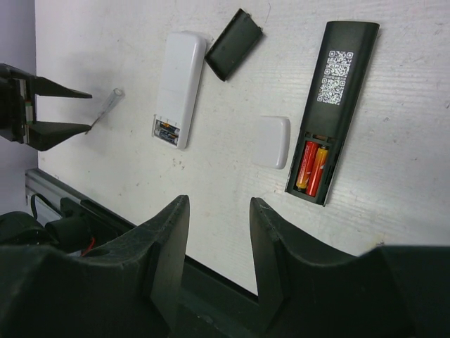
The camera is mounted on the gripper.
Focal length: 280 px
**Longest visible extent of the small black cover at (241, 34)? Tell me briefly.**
Roughly 6.3 centimetres at its longest.

